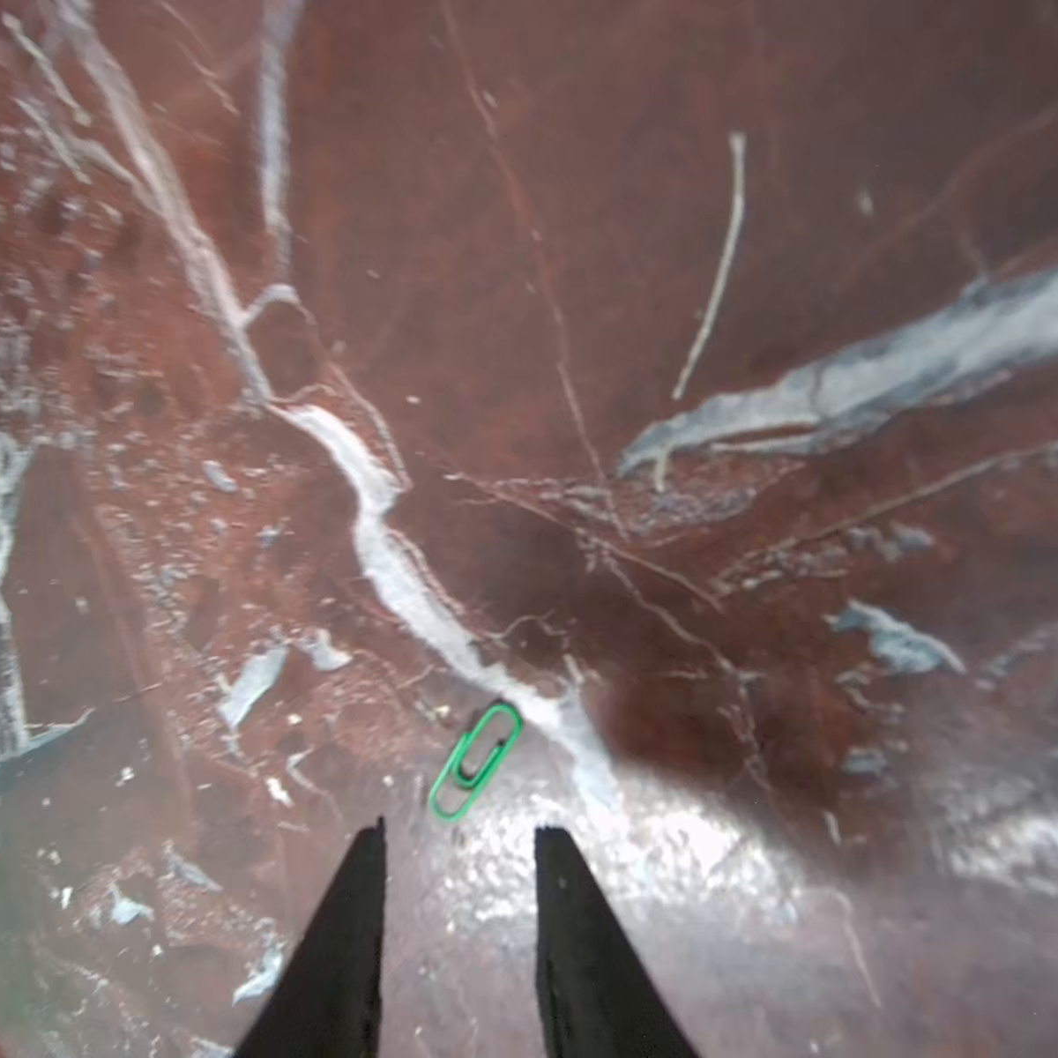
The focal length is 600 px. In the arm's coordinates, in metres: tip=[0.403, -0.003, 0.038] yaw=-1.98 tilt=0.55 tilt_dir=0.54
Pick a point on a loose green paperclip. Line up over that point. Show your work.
Loose green paperclip: at (476, 763)
Spot straight below the gripper: (519, 776)
Gap right in the image ≈ -0.009 m
Gap up in the image ≈ -0.001 m
Image right, in the arm's axes = (cos(yaw), sin(yaw)) = (cos(-1.98), sin(-1.98)) = (-0.398, -0.917)
Image up, in the arm's axes = (-sin(yaw), cos(yaw)) = (0.917, -0.398)
Move = gap right × image right + gap up × image up = -0.009 × (-0.398, -0.917) + (-0.001) × (0.917, -0.398) = (0.003, 0.009) m
Target = tip + move = (0.403, -0.003) + (0.003, 0.009) = (0.406, 0.006) m
Distance to move = √(0.003² + 0.009²) = 0.009 m
Already lined up (within 0.02 m)? 0.009 < 0.02, so yes
